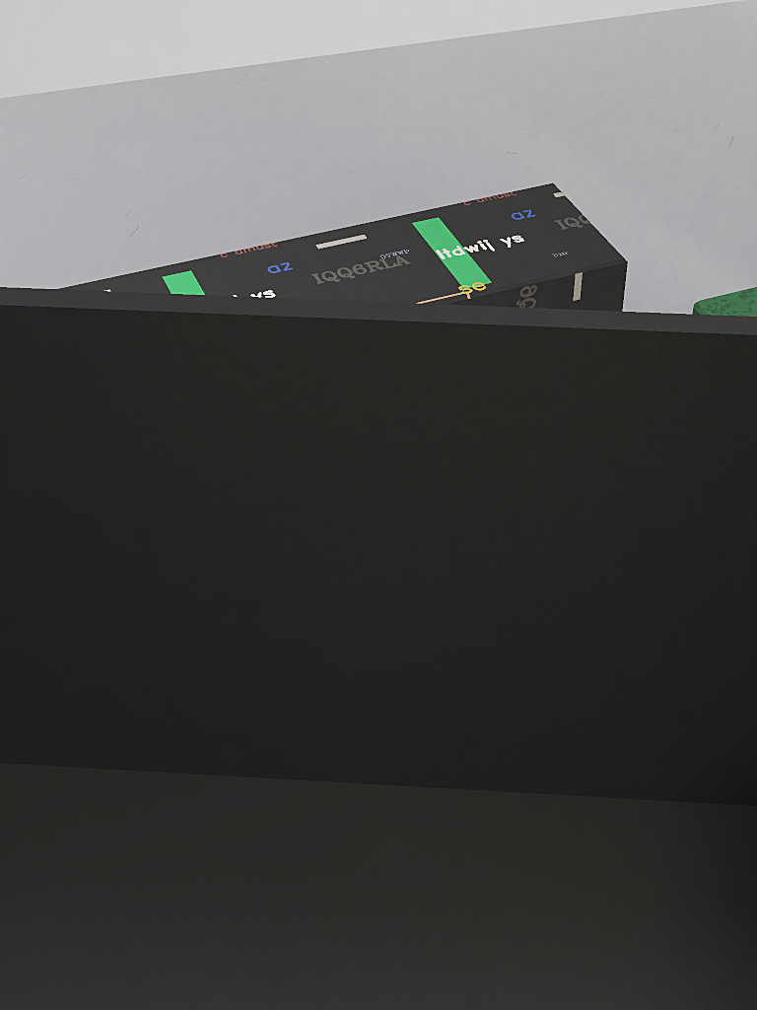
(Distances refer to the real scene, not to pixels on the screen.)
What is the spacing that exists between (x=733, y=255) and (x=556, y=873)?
242 mm

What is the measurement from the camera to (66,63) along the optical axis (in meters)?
2.118

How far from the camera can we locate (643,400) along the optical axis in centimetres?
28.0

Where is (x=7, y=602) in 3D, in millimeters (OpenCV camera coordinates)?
(-72, 19, 323)

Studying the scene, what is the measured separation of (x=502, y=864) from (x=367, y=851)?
0.027 metres

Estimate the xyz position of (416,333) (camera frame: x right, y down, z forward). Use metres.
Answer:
(0.006, -0.028, 0.274)

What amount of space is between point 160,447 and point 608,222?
266 mm

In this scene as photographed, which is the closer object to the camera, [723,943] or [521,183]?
[723,943]

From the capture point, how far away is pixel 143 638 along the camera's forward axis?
0.326 metres

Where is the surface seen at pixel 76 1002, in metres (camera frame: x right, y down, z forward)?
(-0.056, 0.092, 0.311)

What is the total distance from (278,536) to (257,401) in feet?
0.101

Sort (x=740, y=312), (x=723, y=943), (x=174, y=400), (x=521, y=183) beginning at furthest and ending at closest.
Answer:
(x=521, y=183) > (x=740, y=312) > (x=723, y=943) > (x=174, y=400)

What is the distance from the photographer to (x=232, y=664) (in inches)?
12.96

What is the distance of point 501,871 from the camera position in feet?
1.092

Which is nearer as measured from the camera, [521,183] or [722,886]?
[722,886]

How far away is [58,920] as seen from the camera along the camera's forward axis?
324 millimetres

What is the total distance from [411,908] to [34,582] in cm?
9.7

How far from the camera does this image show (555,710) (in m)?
0.331

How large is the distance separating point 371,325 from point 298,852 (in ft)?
0.387

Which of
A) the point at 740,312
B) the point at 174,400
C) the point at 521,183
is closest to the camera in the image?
the point at 174,400

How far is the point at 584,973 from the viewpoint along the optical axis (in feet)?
1.033

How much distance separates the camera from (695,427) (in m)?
0.283
